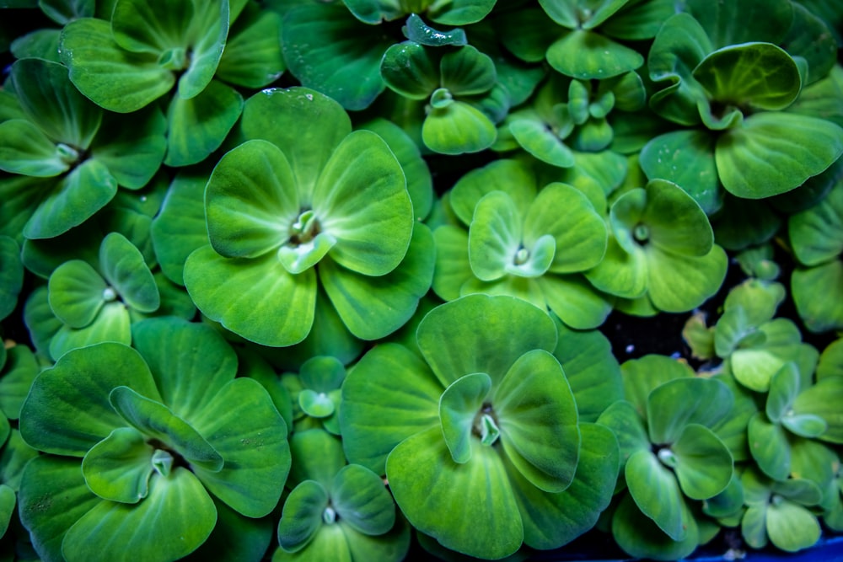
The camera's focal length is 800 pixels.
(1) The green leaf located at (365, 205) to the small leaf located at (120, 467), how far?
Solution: About 12.7 cm apart.
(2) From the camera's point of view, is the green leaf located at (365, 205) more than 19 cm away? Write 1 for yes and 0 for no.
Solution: 1
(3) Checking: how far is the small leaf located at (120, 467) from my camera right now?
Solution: Roughly 28.2 cm.
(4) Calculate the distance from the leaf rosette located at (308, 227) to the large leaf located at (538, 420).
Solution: ~10.8 cm
